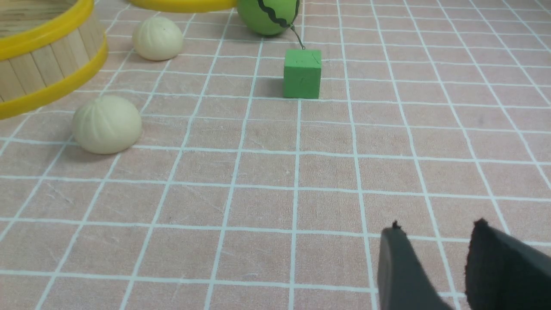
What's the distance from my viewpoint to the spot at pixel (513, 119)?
Approximately 354 millimeters
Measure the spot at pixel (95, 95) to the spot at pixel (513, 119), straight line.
Approximately 396 millimeters
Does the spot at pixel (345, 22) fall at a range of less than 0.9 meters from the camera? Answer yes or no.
Yes
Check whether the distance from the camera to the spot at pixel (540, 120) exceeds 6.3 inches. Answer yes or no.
Yes
